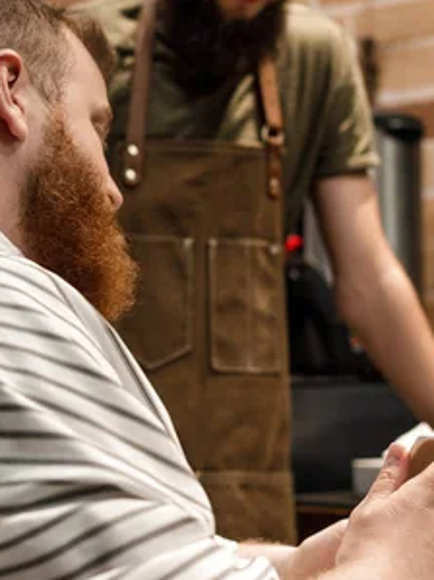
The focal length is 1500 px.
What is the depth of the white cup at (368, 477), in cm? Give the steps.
Edges: (361, 458), (361, 498)
Physical size: about 5.6 cm
Apparent size = 498 - 458 = 40 px
Distance = focal length * physical size / apparent size = 1500 * 5.6 / 40 = 210.0 cm
